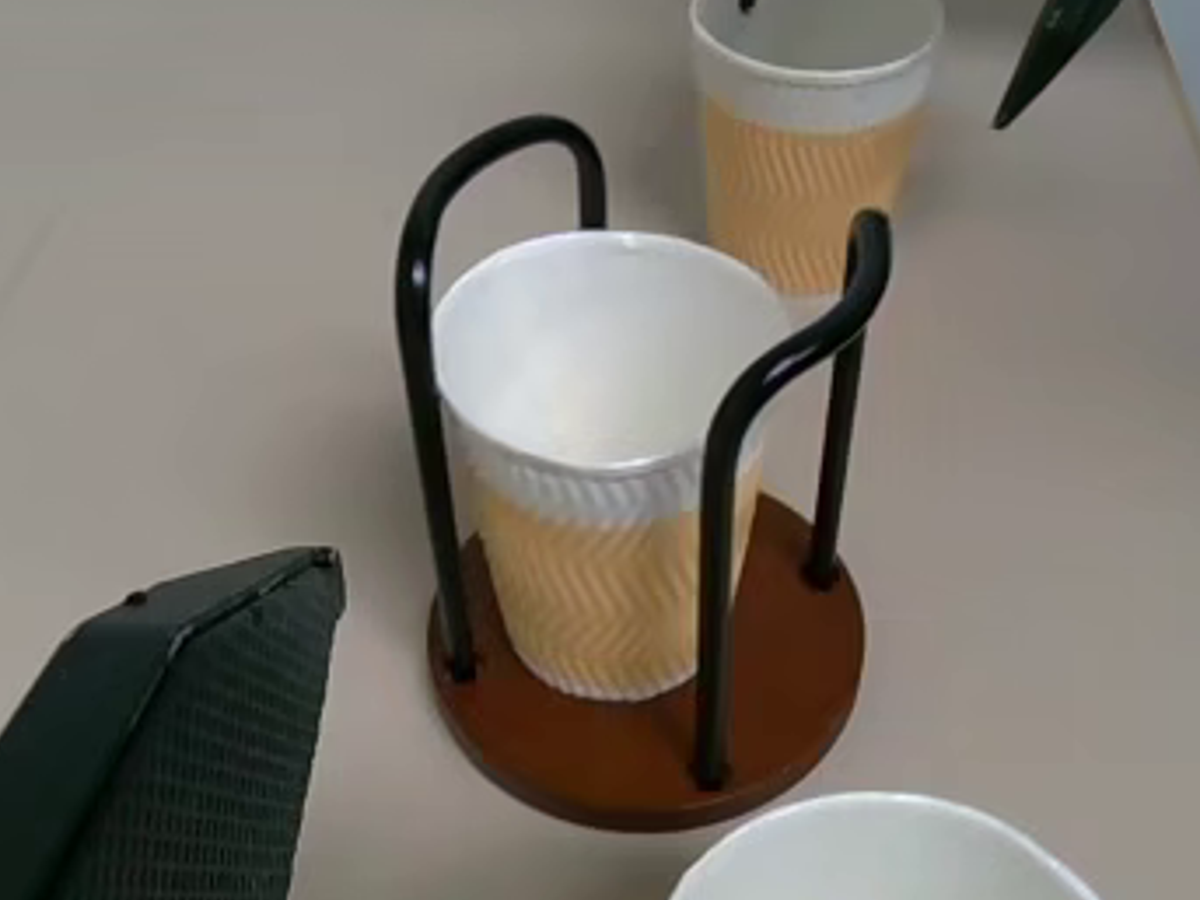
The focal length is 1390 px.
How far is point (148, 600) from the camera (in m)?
0.085
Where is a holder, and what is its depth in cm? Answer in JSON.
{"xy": [676, 761], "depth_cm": 30.4}
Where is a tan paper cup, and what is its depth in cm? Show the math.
Location: (809, 82)
Endpoints: (701, 97), (911, 149)
Apparent size = sqrt((911 - 701)^2 + (149 - 97)^2) = 216 px
Real size: about 6.3 cm
Depth = focal length * real size / apparent size = 1390 * 6.3 / 216 = 40.5 cm
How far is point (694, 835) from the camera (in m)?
0.306
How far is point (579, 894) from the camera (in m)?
0.296
